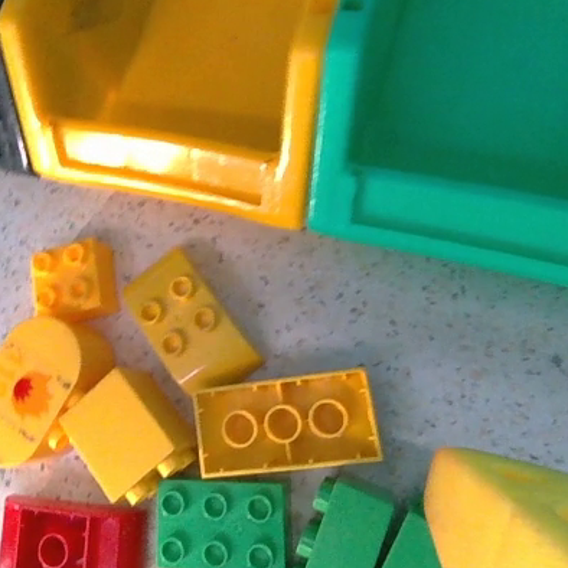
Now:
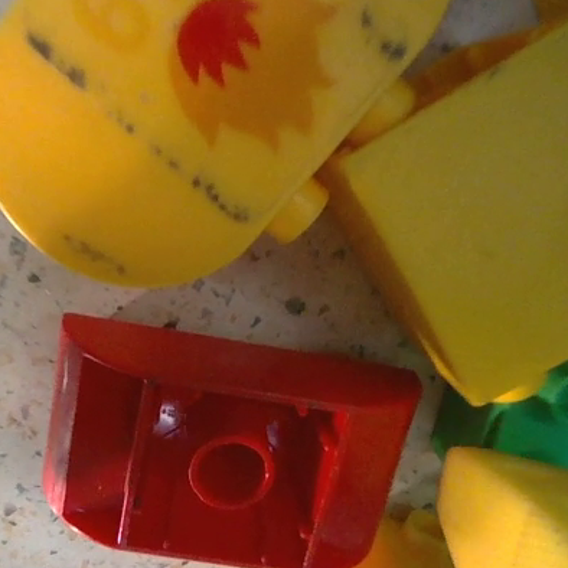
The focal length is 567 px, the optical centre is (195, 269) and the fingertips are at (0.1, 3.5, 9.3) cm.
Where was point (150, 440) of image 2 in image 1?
[21, 535]
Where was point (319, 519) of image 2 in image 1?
out of view
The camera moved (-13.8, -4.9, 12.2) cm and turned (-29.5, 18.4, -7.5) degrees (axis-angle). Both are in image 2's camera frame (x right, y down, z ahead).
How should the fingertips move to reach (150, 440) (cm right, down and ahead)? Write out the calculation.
Match in image 1: (21, 535)
Lens distortion: small
Corrected for the turn = (21, 535) rotated by (29.5, -18.4, 7.5) degrees = (-200, 202)
Parallax in x = -200 - 150 = -350 px
Pixels from centre = -200 - 195 = -395 px
Depth = (focal length × move right - pixels from centre × move ahead) / parallax = (567 × (-13.8) - (-395) × 12.2) / (-350) = (-7824.6 - (-4819)) / (-350) = -3005.6 / (-350) = 8.6 cm
Right of the camera = (x - centre x) × depth / focal length = (150 - 195) × 8.6 / 567 = -0.7 cm
Down from the camera = (y - centre y) × depth / focal length = (440 - 269) × 8.6 / 567 = 2.6 cm
From the fingertips = (right, down, depth) - fingertips = (-0.7, 2.6, 8.6) - (0.1, 3.5, 9.3) = (-0.8, -0.9, -0.7) cm
Between the fingers? maybe
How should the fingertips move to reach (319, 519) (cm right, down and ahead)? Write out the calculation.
Match in image 1: out of view, so can't triangulate
Estimated depth ≈ 8.8 cm
Right of the camera = (x - centre x) × depth / focal length = (319 - 195) × 8.8 / 567 = 1.9 cm
Down from the camera = (y - centre y) × depth / focal length = (519 - 269) × 8.8 / 567 = 3.9 cm
From the fingertips = (right, down, depth) - fingertips = (1.9, 3.9, 8.8) - (0.1, 3.5, 9.3) = (1.8, 0.4, -0.5) cm
Between the fingers? yes
